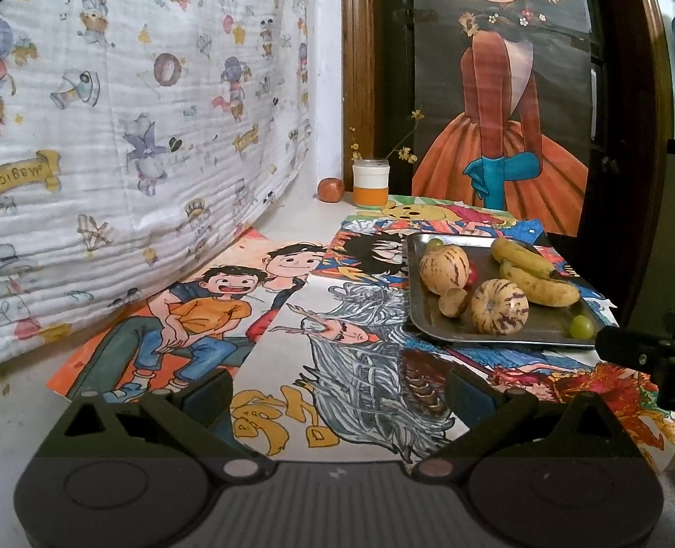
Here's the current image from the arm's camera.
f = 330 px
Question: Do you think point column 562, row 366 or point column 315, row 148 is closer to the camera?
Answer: point column 562, row 366

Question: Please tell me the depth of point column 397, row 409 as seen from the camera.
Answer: 18.5 cm

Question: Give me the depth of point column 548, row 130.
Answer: 82.4 cm

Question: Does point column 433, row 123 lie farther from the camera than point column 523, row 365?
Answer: yes

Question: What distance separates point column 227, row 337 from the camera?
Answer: 26.5 cm

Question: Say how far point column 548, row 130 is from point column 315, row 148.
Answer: 73.6 cm

